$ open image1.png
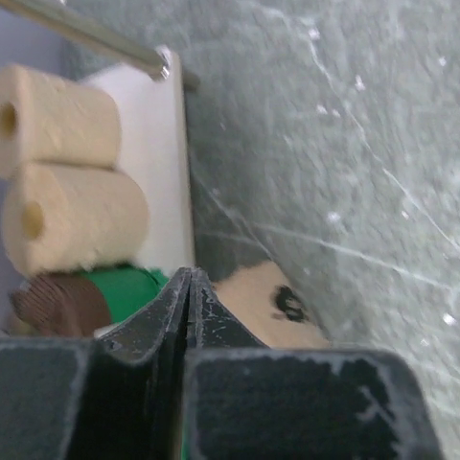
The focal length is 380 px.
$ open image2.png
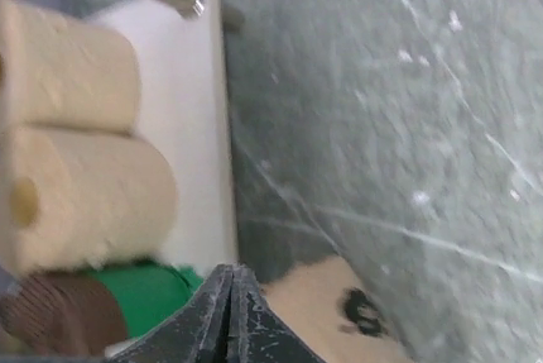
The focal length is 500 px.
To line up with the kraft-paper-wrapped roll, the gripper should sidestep left.
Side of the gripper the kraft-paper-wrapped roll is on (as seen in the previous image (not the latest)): left
